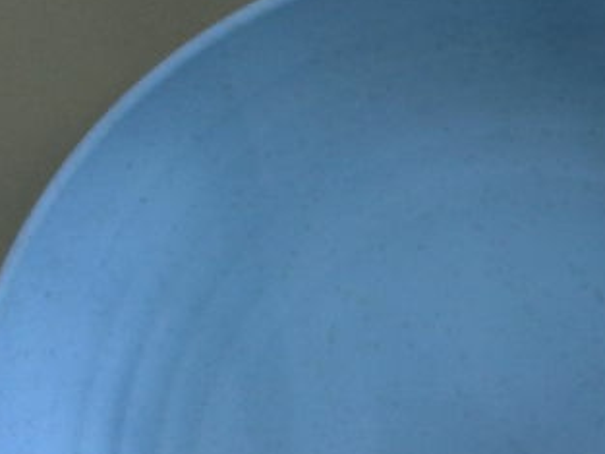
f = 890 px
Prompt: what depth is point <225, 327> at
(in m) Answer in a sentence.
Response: It's about 0.189 meters away.

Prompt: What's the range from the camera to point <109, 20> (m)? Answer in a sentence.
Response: The depth is 0.204 meters.

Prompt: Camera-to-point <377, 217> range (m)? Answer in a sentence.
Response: It's 0.175 meters away.

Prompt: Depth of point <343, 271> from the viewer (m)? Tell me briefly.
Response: Approximately 0.180 meters.

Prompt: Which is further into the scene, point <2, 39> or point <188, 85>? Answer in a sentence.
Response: Point <2, 39> is deeper.

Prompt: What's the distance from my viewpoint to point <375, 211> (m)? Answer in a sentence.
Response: Its depth is about 0.175 meters.

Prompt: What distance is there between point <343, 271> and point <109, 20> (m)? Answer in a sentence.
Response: I get 0.079 meters.

